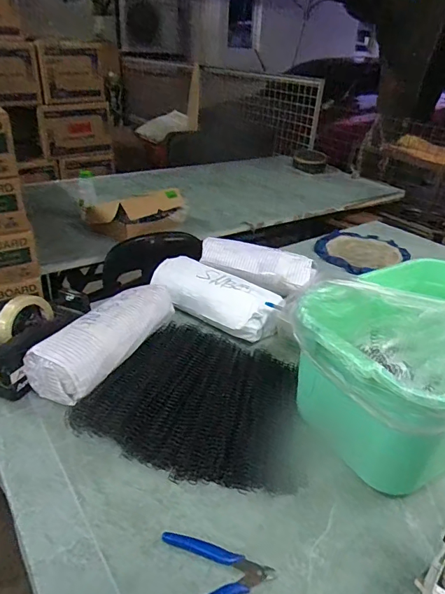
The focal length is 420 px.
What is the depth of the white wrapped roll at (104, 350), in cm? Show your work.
Endpoints: (32, 389), (170, 296)
Real size ≈ 29.0 cm
Size in pixels = √((170 - 32)² + (389 - 296)²) = 166 px
Distance from the camera = focal length · real size / size in pixels = 420 · 29.0 / 166 = 73.4 cm
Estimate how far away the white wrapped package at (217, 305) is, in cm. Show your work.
Endpoints: (154, 272), (276, 326)
Real size ≈ 27.2 cm
Size in pixels = √((276 - 154)² + (326 - 272)²) = 133 px
Distance from the camera = focal length · real size / size in pixels = 420 · 27.2 / 133 = 85.9 cm
